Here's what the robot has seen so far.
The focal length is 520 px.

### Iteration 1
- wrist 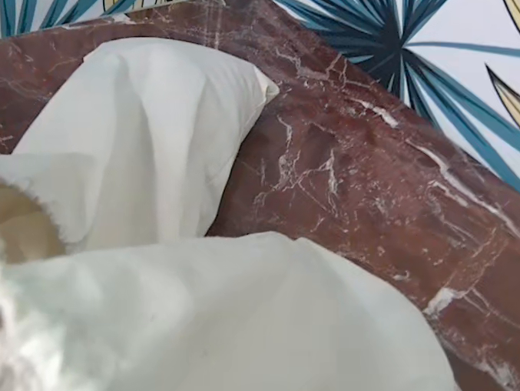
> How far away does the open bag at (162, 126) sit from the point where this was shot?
Roughly 355 mm.

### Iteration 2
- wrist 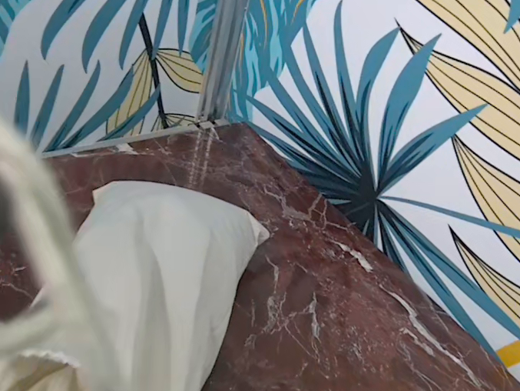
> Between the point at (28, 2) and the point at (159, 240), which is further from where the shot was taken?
The point at (28, 2).

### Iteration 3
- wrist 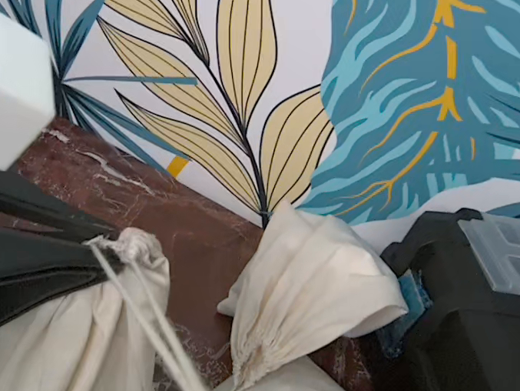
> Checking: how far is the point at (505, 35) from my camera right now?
Roughly 513 mm.
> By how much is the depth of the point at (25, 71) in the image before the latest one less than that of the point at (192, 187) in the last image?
110 mm.
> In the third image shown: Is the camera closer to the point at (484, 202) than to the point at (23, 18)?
Yes.
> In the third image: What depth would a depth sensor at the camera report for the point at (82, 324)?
Roughly 253 mm.
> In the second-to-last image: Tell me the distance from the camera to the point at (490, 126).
Roughly 523 mm.
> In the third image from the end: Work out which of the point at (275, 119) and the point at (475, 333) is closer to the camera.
The point at (475, 333).
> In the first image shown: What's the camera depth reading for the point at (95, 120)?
Roughly 323 mm.
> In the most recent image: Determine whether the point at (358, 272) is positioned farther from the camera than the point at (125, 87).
No.
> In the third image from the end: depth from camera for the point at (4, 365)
Roughly 77 mm.
